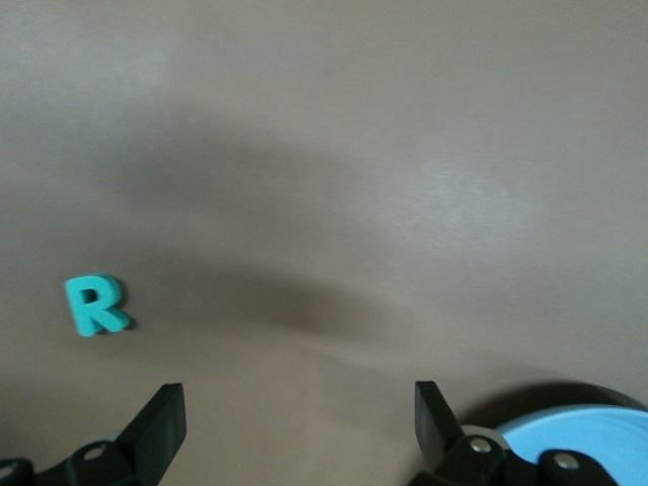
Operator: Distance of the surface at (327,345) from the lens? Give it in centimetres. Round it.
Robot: Approximately 23cm.
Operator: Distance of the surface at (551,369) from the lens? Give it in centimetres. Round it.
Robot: Approximately 23cm.
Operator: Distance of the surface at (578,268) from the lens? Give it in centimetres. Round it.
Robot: Approximately 22cm.
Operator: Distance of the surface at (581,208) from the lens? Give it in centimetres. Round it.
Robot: Approximately 21cm.
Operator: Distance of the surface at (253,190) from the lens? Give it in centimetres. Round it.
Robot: Approximately 21cm.
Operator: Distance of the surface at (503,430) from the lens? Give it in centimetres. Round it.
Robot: Approximately 21cm.
